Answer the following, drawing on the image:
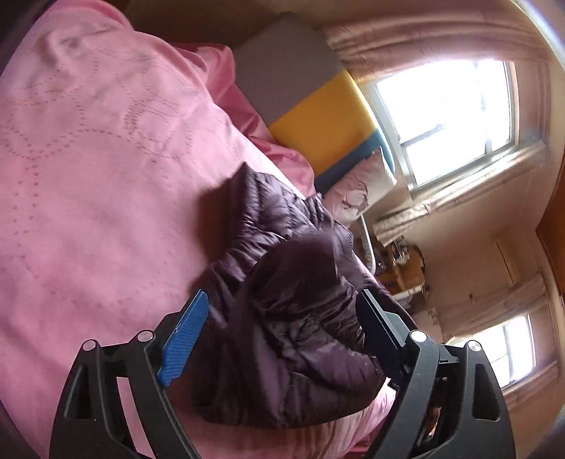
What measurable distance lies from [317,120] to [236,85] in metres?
0.414

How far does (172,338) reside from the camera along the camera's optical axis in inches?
2.83

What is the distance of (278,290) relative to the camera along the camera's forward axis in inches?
6.44

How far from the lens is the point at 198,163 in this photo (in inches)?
9.97

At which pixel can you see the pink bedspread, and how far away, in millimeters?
(106, 177), 145 millimeters

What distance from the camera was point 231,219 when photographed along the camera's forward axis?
0.236 m

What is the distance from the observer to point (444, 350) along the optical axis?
63 millimetres

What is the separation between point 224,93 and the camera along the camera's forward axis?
712mm

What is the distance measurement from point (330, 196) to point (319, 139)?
0.319 m

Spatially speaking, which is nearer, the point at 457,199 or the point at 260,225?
the point at 260,225

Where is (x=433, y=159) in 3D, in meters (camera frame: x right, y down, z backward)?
(1.312, -0.676, -1.480)

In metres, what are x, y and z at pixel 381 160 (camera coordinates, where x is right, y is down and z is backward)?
(0.530, -0.417, -1.042)

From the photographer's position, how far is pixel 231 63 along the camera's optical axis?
60.5 cm

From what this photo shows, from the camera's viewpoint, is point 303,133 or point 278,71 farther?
point 303,133

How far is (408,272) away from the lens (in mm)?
2182

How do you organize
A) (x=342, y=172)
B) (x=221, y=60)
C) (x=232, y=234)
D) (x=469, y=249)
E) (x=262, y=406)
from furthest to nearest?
(x=469, y=249) → (x=342, y=172) → (x=221, y=60) → (x=232, y=234) → (x=262, y=406)

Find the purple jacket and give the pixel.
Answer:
(283, 318)

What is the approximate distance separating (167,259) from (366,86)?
144.8 centimetres

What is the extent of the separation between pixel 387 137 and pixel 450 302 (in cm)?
256.9
